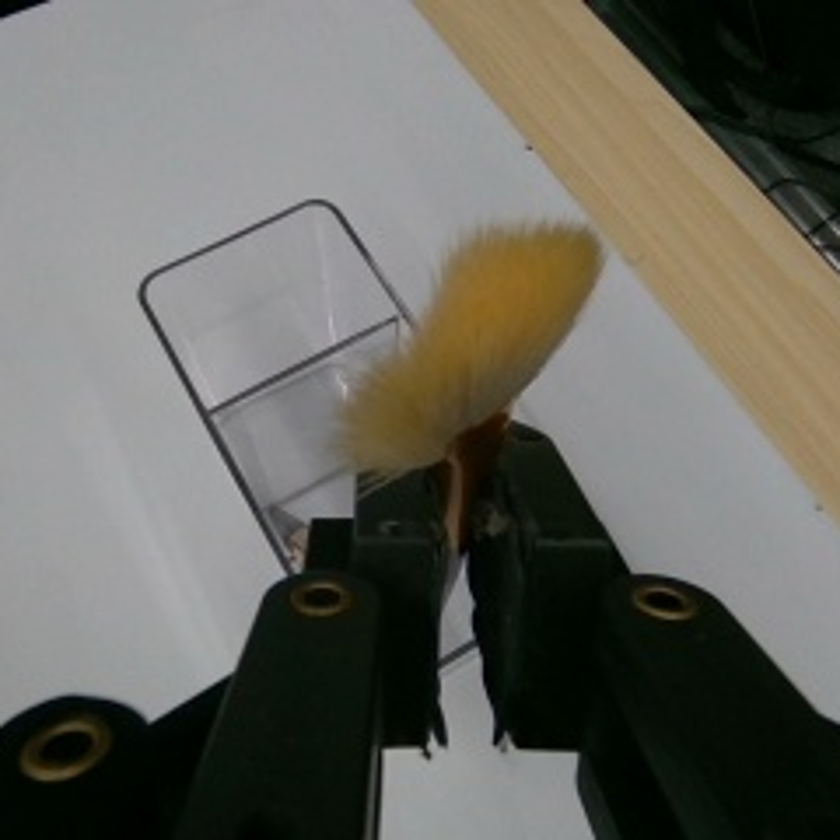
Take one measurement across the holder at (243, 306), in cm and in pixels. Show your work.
True size ≈ 6.0 cm
Opposite edges: (209, 429), (406, 322)
Size in the image = √((406 - 209)² + (429 - 322)²) = 224 px
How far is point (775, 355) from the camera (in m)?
0.345
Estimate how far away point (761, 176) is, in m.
1.337
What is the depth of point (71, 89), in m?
0.371
